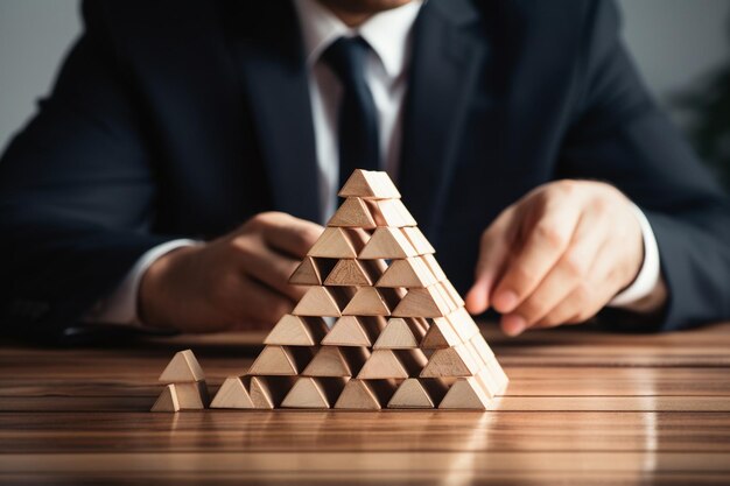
Tell me how wide the small separate wooden block at (182,368) is. 0.1 feet
For a two-finger grasp, how wide is the stack of wooden blocks at (372,322)? 0.6 feet
What depth would a depth sensor at the camera report for the small separate wooden block at (182,368)? 4.0 feet
